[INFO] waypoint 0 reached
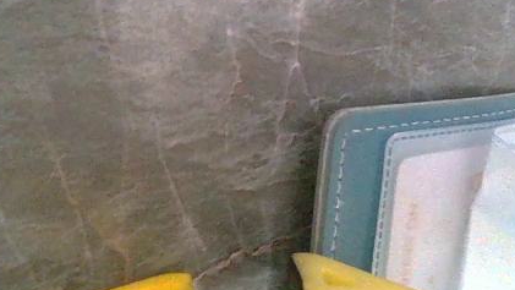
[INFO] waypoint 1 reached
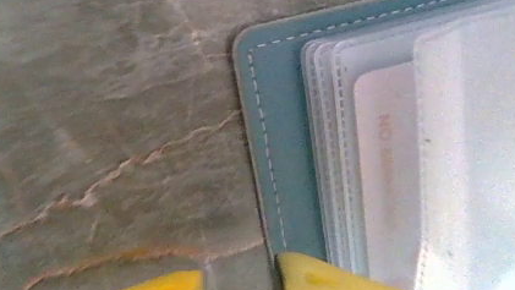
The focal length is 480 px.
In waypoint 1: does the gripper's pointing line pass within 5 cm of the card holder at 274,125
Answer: Yep
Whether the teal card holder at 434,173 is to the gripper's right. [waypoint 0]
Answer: Yep
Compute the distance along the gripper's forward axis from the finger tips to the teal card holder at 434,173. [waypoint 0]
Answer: 2.2 cm
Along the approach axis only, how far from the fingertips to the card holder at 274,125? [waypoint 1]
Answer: 2.3 cm
